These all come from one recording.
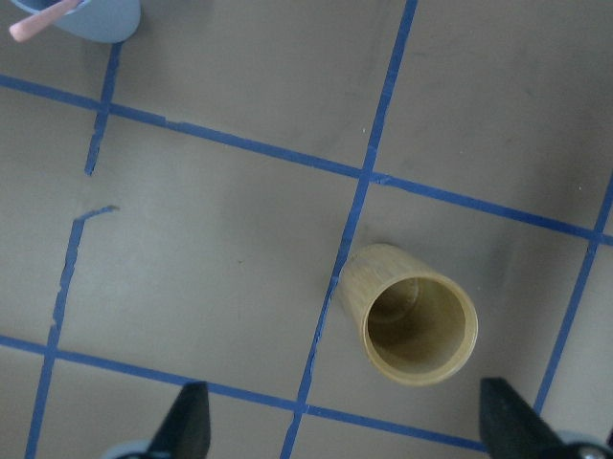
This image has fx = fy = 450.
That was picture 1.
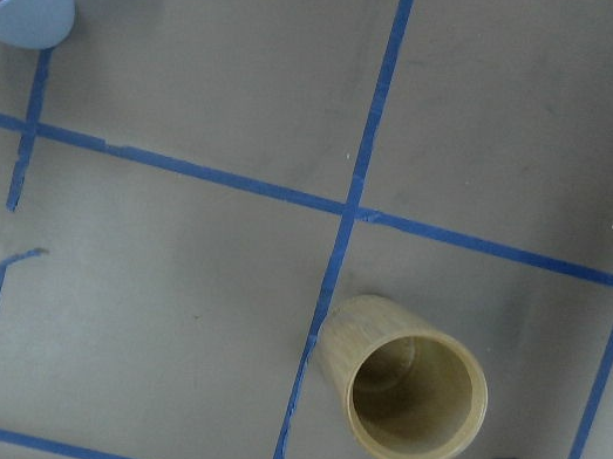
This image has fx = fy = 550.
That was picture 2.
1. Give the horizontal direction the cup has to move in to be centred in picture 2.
left
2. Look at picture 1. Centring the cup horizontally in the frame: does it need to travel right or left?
left
